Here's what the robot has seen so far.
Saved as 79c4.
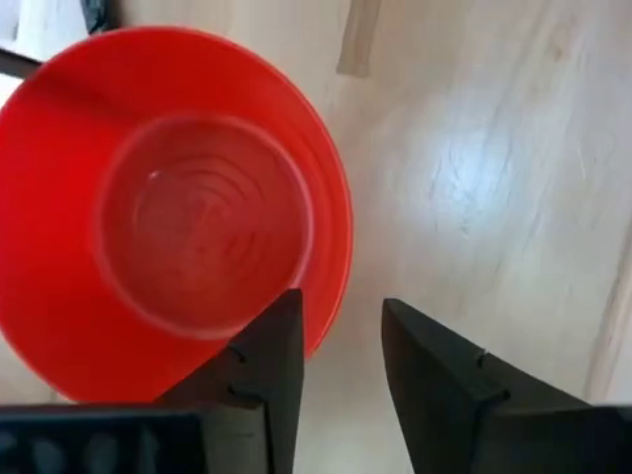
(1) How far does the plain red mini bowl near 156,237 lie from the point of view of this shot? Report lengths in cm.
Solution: Approximately 16 centimetres.
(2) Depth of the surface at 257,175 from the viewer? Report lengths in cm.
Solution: Approximately 16 centimetres.
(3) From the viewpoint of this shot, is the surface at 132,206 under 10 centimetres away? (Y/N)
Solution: N.
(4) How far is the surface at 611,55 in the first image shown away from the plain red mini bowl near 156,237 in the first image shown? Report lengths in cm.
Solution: Approximately 18 centimetres.
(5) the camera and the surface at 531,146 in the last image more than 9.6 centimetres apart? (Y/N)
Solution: Y.
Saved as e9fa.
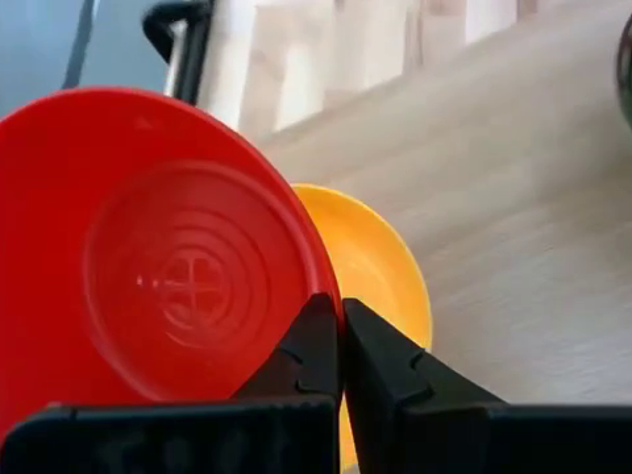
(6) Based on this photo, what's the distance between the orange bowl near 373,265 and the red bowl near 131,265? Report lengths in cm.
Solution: Approximately 10 centimetres.
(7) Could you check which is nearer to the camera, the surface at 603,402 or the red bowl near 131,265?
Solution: The red bowl near 131,265.
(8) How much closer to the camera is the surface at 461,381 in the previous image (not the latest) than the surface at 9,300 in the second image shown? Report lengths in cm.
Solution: 6 centimetres.
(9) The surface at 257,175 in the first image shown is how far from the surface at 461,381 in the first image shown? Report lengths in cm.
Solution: Approximately 12 centimetres.
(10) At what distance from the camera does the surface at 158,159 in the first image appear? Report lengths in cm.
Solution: Approximately 16 centimetres.
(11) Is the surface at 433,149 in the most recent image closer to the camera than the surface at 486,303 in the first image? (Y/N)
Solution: N.
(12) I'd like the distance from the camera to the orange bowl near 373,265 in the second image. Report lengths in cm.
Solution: Approximately 19 centimetres.
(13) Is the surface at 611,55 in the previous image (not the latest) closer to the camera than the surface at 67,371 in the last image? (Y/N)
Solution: N.
